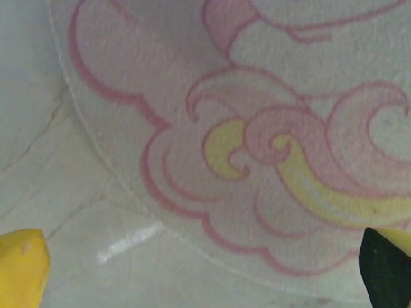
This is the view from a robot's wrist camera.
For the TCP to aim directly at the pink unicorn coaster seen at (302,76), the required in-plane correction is 2.5 cm right and 4.1 cm up.
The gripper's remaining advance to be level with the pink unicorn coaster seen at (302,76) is 1.8 cm.
